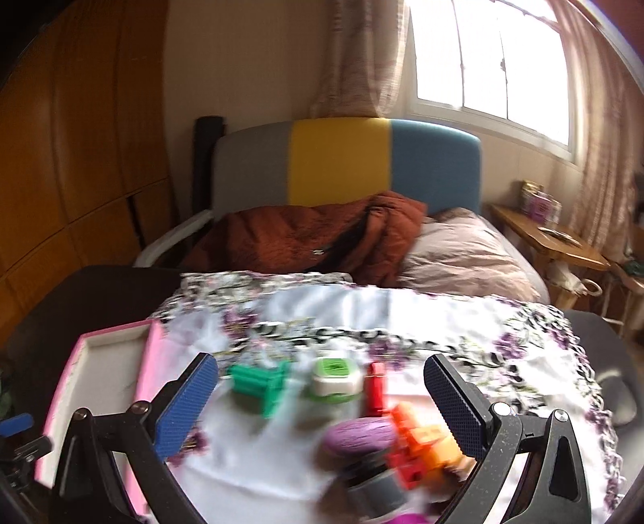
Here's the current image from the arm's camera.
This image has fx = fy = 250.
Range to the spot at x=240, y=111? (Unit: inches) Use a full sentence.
Measured from the camera, the spot at x=240, y=111 is 39.6 inches away.
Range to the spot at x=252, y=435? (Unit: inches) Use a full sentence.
Measured from the camera, the spot at x=252, y=435 is 8.7 inches away.
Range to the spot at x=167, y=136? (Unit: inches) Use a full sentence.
Measured from the camera, the spot at x=167, y=136 is 43.8 inches away.
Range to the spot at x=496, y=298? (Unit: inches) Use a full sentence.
Measured from the camera, the spot at x=496, y=298 is 16.1 inches away.
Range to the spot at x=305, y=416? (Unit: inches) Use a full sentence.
Measured from the camera, the spot at x=305, y=416 is 9.7 inches away.
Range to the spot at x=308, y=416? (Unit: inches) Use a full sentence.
Measured from the camera, the spot at x=308, y=416 is 9.7 inches away.
